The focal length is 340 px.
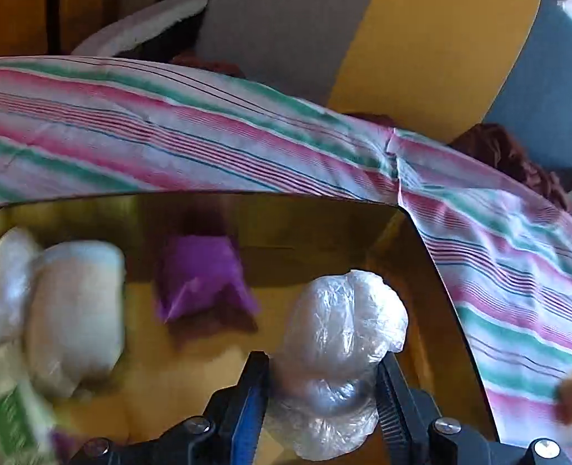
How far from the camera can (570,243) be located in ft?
1.187

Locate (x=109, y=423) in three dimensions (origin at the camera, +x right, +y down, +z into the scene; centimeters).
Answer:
(-9.9, 9.8, 14.6)

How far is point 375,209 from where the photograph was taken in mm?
218

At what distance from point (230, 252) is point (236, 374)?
70 millimetres

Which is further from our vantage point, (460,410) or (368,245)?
(368,245)

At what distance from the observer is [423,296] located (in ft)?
0.649

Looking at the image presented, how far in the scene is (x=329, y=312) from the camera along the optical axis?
0.109 meters

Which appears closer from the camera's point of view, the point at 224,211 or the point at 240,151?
the point at 224,211

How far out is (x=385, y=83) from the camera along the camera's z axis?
746mm

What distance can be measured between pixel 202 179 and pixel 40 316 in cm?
16.6

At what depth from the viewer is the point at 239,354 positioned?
188 mm

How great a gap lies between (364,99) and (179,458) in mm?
843

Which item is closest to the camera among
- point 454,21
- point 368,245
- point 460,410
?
point 460,410

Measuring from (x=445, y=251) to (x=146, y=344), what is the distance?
25.5 cm

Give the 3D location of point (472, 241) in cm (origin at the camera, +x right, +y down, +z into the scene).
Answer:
(17.8, 0.6, 29.2)

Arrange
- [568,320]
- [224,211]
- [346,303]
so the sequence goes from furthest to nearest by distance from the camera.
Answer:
[568,320] → [224,211] → [346,303]

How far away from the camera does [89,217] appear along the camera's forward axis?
18.1cm

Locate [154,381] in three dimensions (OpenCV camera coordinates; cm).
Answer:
(-7.5, 8.0, 16.7)

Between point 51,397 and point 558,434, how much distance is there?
385 mm

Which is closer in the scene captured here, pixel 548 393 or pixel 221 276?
pixel 221 276

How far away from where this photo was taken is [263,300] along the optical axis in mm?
213

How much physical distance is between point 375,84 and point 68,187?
72.1 centimetres

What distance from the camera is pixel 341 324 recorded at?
0.106 metres
